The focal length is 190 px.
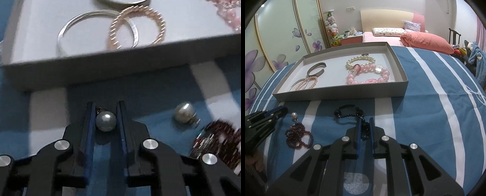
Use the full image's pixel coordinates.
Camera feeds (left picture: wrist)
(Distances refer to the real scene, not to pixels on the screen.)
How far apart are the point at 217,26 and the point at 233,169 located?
0.144 m

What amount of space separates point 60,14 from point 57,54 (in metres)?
0.056

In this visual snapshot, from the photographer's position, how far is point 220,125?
123 mm

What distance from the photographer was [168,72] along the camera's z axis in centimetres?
14.7

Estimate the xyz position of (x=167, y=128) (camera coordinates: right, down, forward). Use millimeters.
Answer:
(31, 21, 126)

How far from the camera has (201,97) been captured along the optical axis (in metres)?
0.138

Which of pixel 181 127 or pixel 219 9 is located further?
pixel 219 9

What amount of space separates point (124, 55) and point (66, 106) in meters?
0.053

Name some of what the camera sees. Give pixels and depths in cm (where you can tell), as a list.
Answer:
- grey tray (75, 71): 12.2 cm
- twisted rose-gold bangle (137, 26)
- dark red bead bracelet (228, 143)
- pearl earring (105, 121): 11.9 cm

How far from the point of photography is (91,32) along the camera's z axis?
16.3cm

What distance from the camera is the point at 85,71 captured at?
125 millimetres

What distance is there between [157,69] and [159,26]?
0.052 metres

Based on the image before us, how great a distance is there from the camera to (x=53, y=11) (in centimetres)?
17.8

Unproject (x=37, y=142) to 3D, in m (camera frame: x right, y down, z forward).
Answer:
(-0.053, 0.031, 0.117)

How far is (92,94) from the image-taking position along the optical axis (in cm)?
13.6

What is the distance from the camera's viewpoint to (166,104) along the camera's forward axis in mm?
135

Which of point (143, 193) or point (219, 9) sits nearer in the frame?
point (143, 193)
